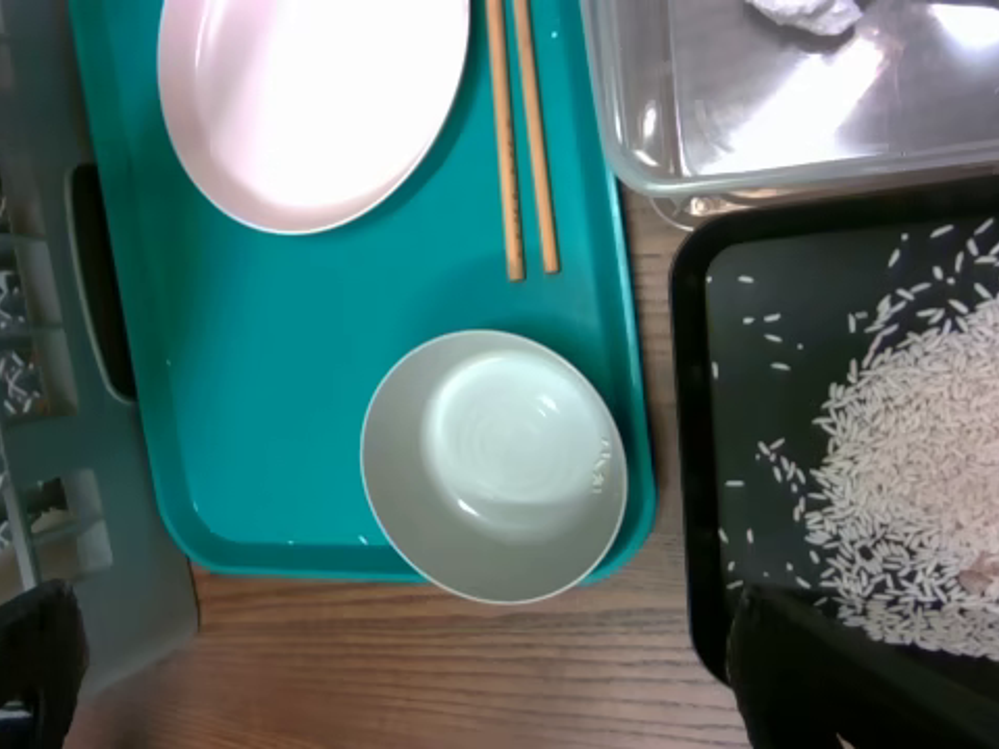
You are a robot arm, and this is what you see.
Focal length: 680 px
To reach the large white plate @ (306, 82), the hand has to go left.
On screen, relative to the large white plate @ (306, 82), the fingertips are lower.
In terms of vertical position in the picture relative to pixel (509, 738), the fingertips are further up.
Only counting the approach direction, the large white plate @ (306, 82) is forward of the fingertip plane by 32 cm.
